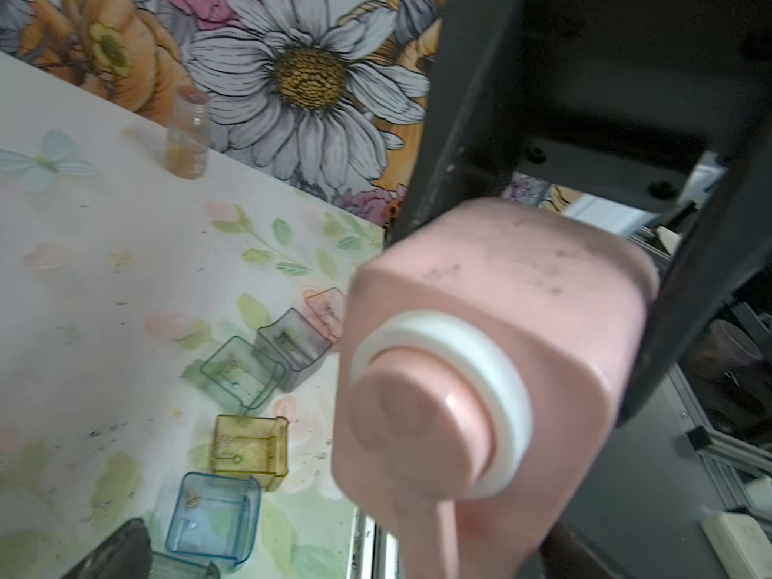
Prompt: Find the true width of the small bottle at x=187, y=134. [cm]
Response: 5.0

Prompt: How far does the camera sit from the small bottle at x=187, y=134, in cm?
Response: 48.9

